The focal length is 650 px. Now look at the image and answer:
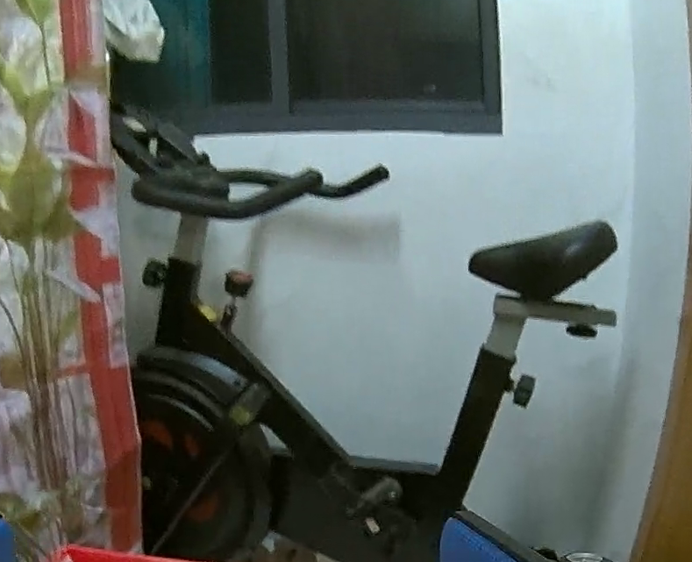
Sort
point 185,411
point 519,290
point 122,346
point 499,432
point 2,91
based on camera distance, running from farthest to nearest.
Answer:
point 499,432, point 185,411, point 122,346, point 519,290, point 2,91

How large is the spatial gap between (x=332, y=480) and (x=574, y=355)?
61.1 cm

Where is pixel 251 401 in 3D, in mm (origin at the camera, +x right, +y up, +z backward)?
(-172, -219, -1178)

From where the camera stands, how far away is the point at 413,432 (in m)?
1.399

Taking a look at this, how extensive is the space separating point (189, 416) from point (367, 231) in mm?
525

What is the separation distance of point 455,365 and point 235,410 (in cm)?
47.5

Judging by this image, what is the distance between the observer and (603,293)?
124.8 cm

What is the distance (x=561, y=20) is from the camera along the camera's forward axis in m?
1.187

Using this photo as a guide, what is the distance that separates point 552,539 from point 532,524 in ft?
0.204

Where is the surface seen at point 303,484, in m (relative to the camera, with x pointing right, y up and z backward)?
(-0.078, -0.392, -1.226)

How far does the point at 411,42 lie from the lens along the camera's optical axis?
4.623 feet

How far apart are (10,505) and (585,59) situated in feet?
4.252

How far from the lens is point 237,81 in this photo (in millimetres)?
1560

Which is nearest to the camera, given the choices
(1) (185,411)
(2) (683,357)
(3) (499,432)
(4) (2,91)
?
(2) (683,357)

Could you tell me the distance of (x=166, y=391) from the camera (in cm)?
121.7

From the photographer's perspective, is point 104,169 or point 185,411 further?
point 185,411

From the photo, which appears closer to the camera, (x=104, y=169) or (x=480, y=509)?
(x=104, y=169)

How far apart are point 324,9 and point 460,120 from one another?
0.430m

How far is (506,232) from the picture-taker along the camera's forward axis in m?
1.294

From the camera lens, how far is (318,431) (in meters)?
1.166

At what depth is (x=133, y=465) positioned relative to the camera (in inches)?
44.68

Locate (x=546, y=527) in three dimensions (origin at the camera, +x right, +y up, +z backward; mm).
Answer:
(470, -533, -1358)
